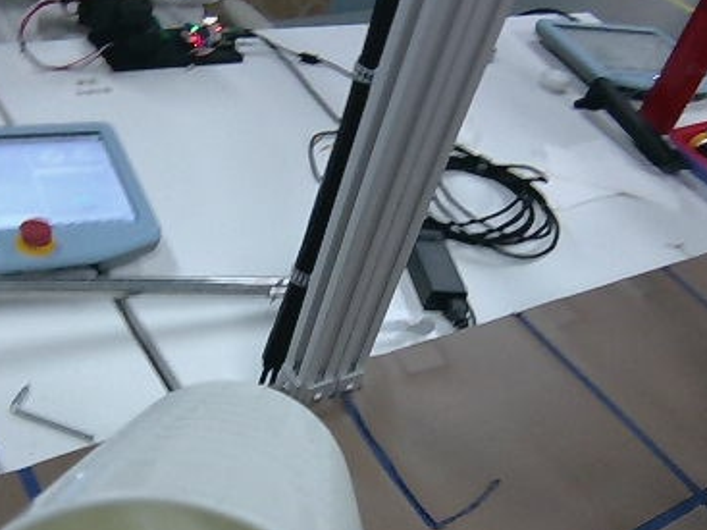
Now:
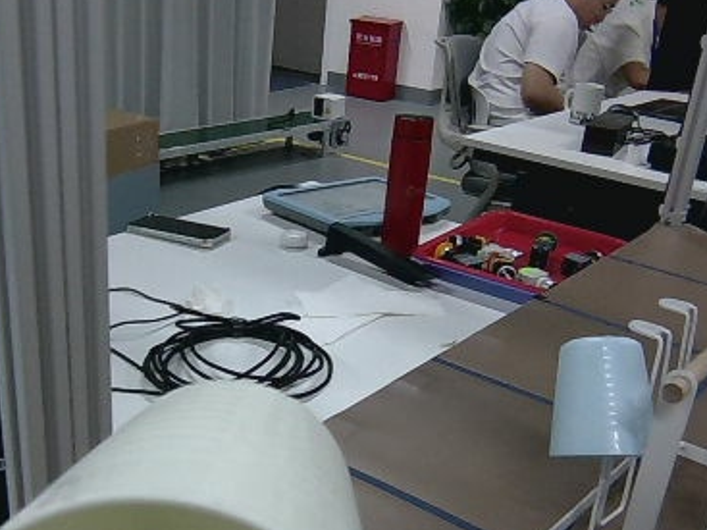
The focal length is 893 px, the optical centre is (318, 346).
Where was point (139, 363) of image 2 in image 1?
hidden
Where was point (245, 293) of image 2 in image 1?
[495, 130]
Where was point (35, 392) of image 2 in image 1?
[361, 245]
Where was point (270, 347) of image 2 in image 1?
[508, 198]
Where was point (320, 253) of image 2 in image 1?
[576, 104]
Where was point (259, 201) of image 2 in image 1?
[531, 24]
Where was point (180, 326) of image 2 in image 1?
hidden
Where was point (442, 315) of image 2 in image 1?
[676, 211]
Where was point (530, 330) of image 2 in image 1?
out of view
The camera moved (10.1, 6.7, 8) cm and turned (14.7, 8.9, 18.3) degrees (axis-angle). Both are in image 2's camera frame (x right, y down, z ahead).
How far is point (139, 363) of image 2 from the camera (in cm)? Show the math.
In image 1: hidden, so can't triangulate
Estimated depth ~ 106.8 cm
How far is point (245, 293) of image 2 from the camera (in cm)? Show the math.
In image 1: (495, 130)
Lens distortion: small
Corrected for the turn = (495, 130) rotated by (-14.7, -8.9, -18.3) degrees = (315, 340)
Shift in x = 315 - 245 = 70 px
Pixels from centre = 315 - 318 = -3 px
Depth = (focal length * move right - pixels from centre * move ahead) / shift = (893 * 10.1 - (-3) * 8) / 70 = (9019.3 - (-24)) / 70 = 9043.3 / 70 = 129.2 cm
